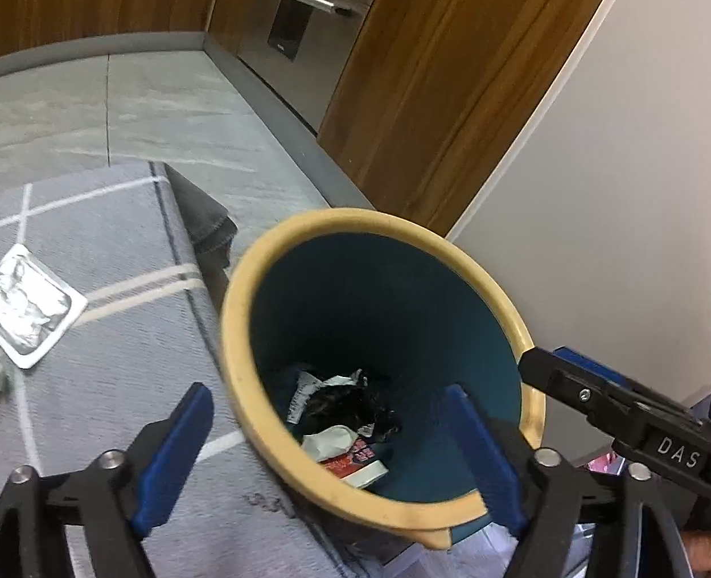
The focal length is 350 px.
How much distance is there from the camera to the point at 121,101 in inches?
29.09

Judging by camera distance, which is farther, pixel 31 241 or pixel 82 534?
pixel 31 241

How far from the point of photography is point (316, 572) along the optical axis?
0.464 feet

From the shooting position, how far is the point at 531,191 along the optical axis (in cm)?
29.4

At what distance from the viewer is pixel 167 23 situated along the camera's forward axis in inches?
38.72

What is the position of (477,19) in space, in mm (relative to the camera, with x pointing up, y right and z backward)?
(376, 178, -359)

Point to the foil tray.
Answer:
(26, 320)

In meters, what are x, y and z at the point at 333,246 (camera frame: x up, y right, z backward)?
(0.036, -0.018, -0.293)

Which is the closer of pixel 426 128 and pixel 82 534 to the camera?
pixel 82 534

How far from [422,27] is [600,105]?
1.134 feet

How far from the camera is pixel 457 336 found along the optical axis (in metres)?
0.340

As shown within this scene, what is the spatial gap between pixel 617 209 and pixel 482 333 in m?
0.174

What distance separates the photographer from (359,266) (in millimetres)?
323

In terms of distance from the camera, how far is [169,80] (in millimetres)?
907

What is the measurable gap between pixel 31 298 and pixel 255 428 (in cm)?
17.8

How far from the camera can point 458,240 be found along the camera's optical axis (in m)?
0.372

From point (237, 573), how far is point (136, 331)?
156 mm
